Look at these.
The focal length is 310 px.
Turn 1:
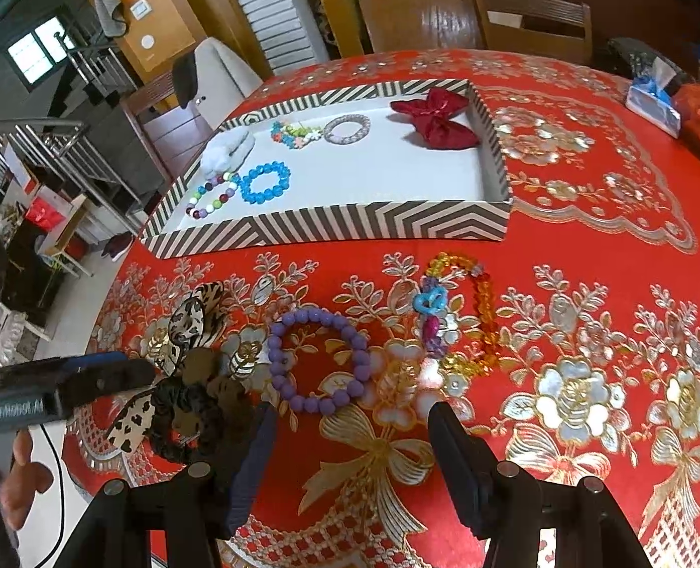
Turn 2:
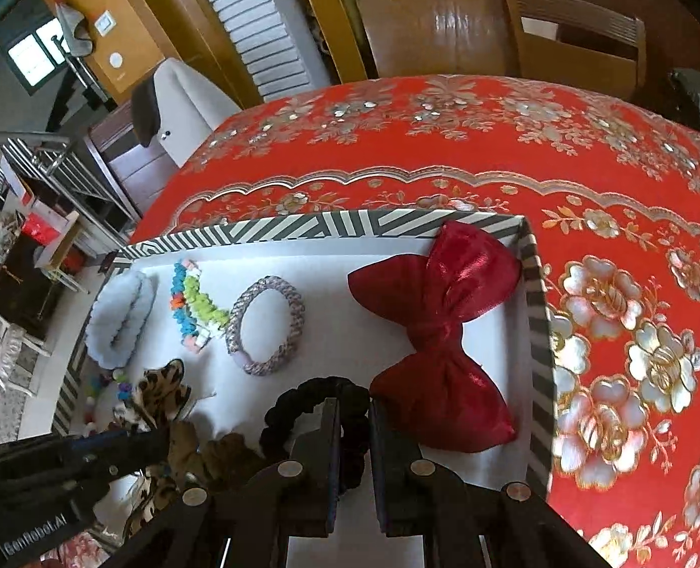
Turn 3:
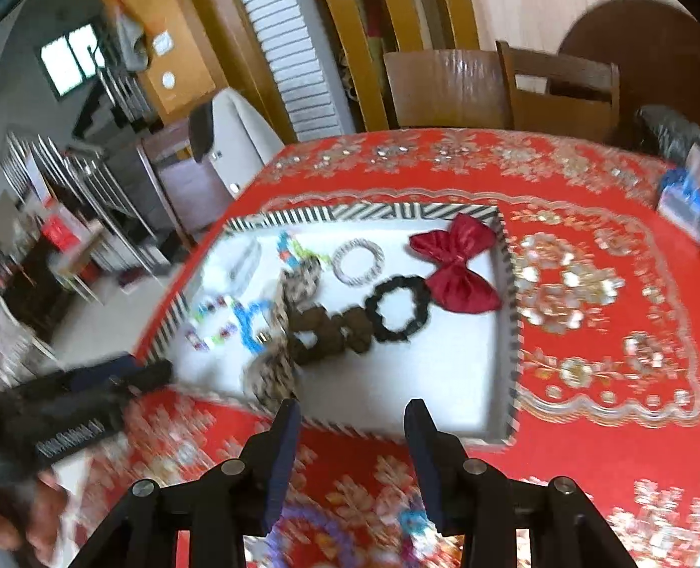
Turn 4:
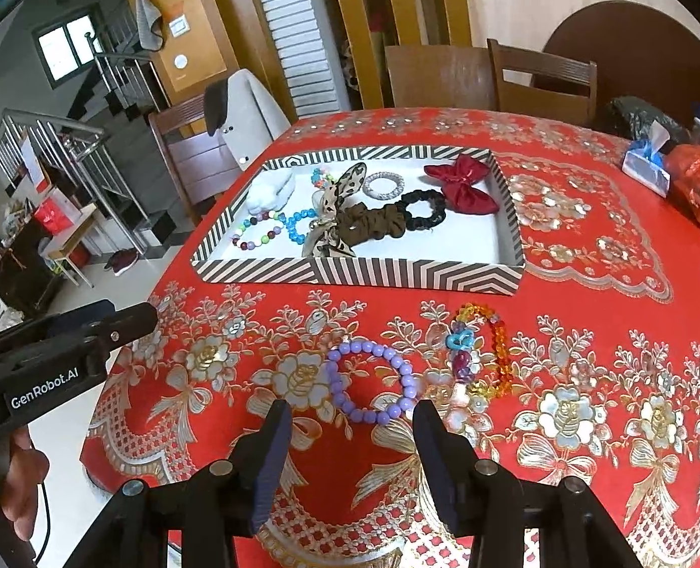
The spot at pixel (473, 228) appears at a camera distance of 30.7 cm.
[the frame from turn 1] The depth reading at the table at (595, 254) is 17.2 cm.
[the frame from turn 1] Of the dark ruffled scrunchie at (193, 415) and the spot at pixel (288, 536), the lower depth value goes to the spot at pixel (288, 536).
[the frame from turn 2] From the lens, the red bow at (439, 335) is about 13.0 cm away.
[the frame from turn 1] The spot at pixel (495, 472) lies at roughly 6.7 cm from the camera.
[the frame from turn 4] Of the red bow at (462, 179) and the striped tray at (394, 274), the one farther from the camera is the red bow.
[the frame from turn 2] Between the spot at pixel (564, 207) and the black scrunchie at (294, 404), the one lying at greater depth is the spot at pixel (564, 207).
